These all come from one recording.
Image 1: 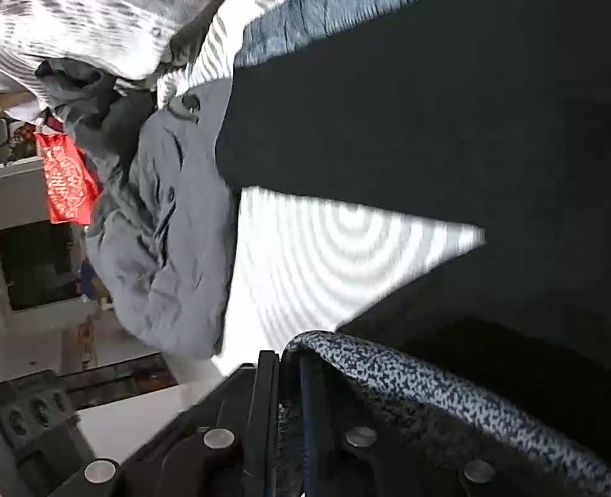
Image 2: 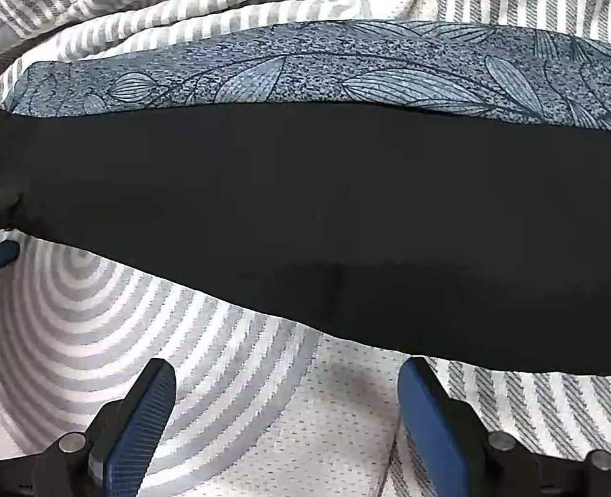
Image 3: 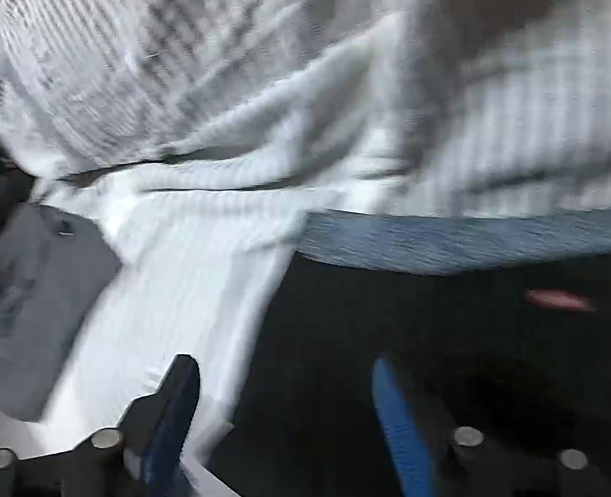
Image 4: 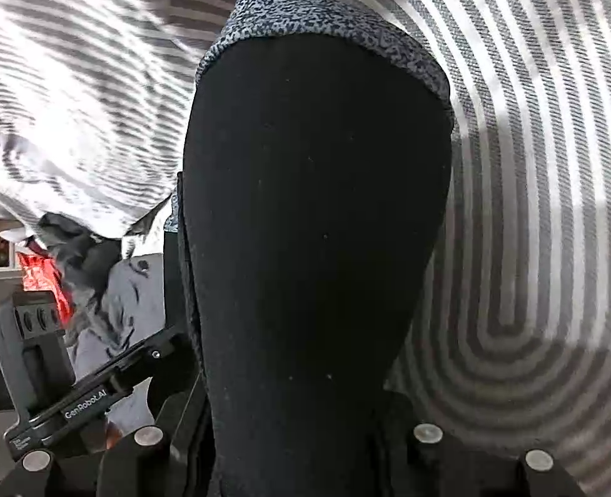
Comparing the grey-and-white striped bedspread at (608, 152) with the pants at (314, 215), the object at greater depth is the grey-and-white striped bedspread.
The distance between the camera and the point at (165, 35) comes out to 11.4 inches.
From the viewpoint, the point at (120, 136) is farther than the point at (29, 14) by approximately 6.3 inches.
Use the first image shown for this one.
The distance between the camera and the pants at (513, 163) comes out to 5.0 inches.
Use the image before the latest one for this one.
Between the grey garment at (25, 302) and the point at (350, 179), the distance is 22.1 inches.
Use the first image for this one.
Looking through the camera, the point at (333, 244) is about 9.8 inches away.
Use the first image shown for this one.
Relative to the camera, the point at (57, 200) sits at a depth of 51.9 inches.
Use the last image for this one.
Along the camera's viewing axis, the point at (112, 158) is 18.7 inches out.
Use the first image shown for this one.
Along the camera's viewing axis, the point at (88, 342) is 156.6 inches out.
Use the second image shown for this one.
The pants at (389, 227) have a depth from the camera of 6.7 inches.
